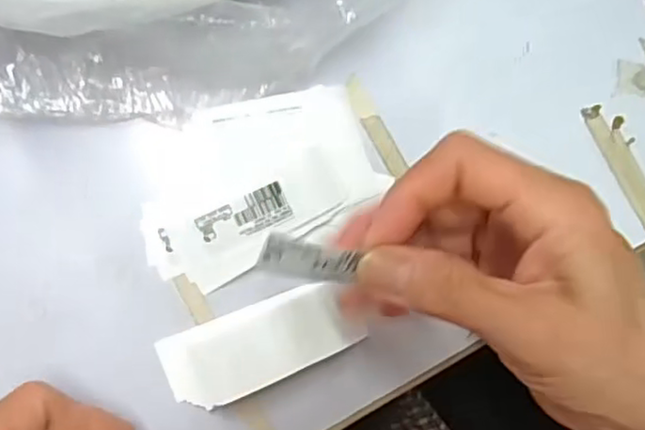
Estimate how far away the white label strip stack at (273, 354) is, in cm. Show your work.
Endpoints: (175, 400), (364, 326)
Physical size ≈ 9.4 cm
Size in the image = √((364 − 175)² + (400 − 326)²) = 203 px
Focal length ≈ 650 px
Depth = focal length × physical size / size in the image = 650 × 9.4 / 203 = 30.1 cm
